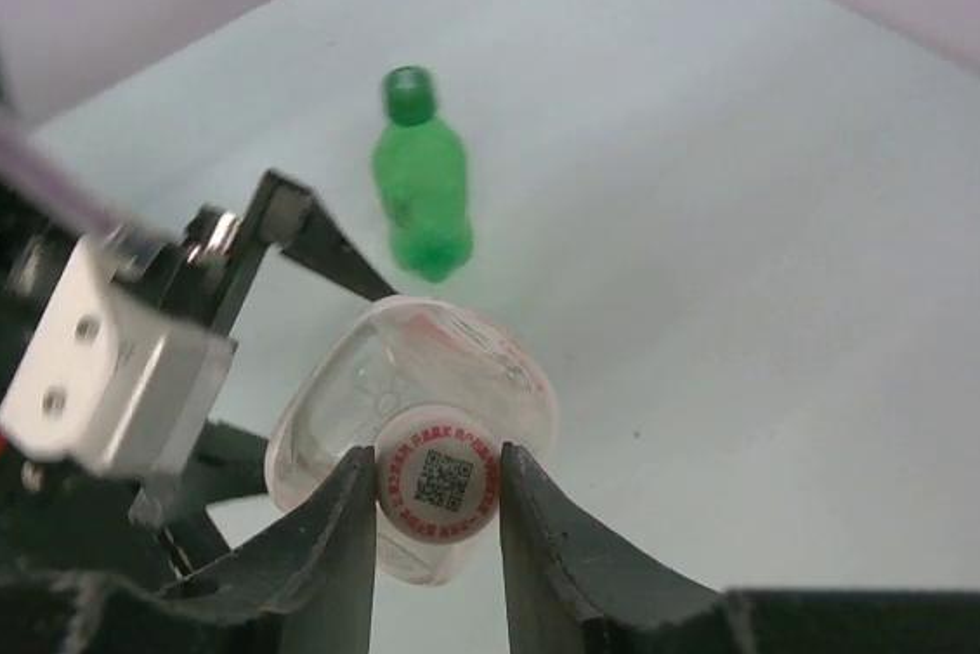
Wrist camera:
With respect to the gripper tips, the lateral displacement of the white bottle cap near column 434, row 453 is 0.1 centimetres to the left.
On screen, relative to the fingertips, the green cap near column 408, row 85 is higher.
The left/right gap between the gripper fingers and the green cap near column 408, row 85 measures 1.9 centimetres to the left.
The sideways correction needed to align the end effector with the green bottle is 1.3 centimetres to the left.
